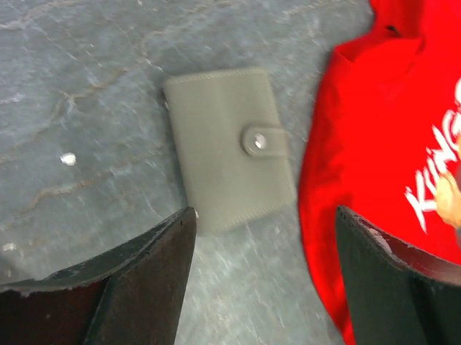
Tell me how wide the card holder at (230,133) is. -> 0.080 m
Farther one, the red shirt at (412,85) or the card holder at (230,133)? -> the red shirt
